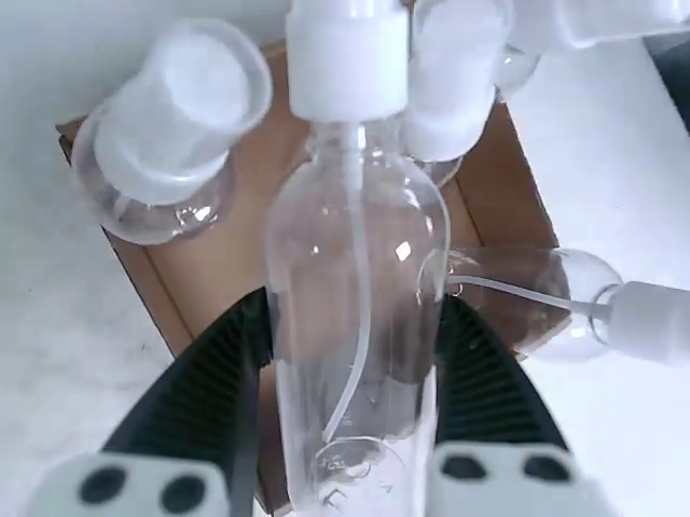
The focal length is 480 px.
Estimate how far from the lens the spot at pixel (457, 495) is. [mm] 72 mm
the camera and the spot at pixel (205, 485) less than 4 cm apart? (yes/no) no
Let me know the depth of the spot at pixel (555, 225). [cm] 27.2 cm
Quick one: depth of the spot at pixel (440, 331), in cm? 12.7 cm
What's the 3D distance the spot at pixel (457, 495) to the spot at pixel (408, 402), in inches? 2.4 in
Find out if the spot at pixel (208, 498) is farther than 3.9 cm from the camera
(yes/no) yes
